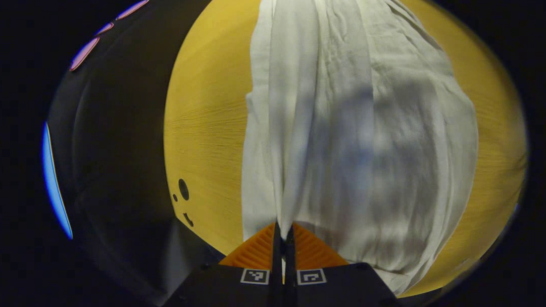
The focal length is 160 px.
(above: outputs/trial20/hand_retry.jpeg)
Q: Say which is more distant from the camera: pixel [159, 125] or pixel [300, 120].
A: pixel [159, 125]
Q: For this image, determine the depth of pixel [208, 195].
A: 25.8 cm
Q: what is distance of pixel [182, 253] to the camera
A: 33.0 cm
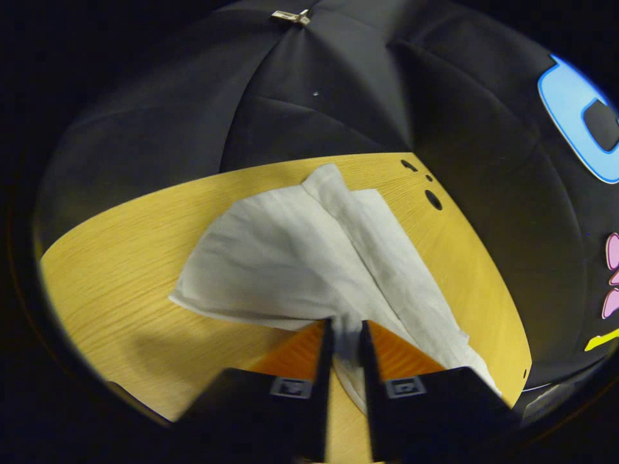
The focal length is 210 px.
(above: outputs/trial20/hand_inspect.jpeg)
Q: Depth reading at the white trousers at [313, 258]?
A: 15.3 cm
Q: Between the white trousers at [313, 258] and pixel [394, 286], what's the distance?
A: 8.3 cm
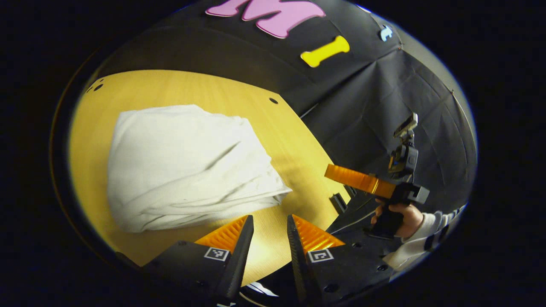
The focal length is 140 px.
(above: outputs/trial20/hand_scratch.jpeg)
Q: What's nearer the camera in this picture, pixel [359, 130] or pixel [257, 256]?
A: pixel [257, 256]
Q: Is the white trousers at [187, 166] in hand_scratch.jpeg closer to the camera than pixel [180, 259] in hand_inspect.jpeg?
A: nope
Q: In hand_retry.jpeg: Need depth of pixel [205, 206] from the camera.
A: 27.0 cm
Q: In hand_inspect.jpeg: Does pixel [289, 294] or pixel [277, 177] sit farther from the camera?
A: pixel [277, 177]
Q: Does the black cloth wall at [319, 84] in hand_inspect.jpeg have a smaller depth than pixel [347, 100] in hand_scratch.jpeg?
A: yep
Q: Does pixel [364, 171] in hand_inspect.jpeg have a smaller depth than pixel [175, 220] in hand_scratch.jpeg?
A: nope
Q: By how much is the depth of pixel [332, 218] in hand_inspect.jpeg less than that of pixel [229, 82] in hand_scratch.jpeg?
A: 30.7 cm
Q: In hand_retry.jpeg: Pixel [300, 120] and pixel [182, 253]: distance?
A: 50.4 cm
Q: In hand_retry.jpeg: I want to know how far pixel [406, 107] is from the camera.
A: 9.0 cm
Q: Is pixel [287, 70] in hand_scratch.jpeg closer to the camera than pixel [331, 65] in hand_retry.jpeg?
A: nope
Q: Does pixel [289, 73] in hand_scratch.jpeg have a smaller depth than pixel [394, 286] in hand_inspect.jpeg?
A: nope
